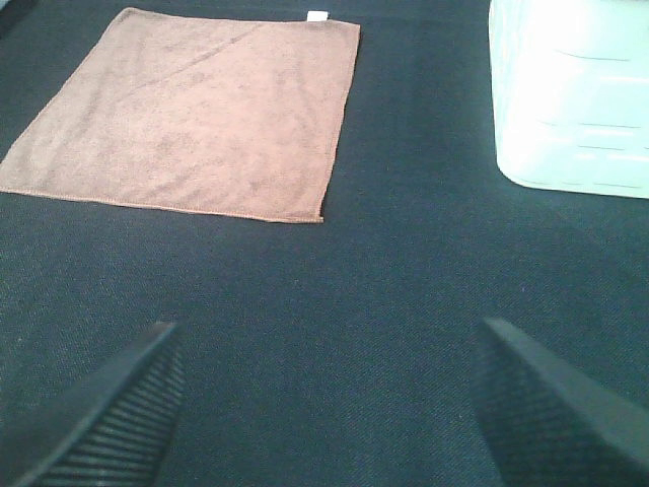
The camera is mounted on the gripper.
(1) How far away does pixel 83,40 sit from the point where this was shot in millimeters? Just the number.
Solution: 633
(2) What is the depth value of pixel 601,213 in millimeters? Just the number.
Solution: 441
(3) Measure how far pixel 268,78 and pixel 271,290 are from each other. (Unit: millimeters) Just the number.
Solution: 279
(4) What's the camera's distance to pixel 261,25 in millimeters? Just the number.
Solution: 641
(5) quick q: pixel 268,78 under 300 millimetres from the cam? True or false?
Solution: False.
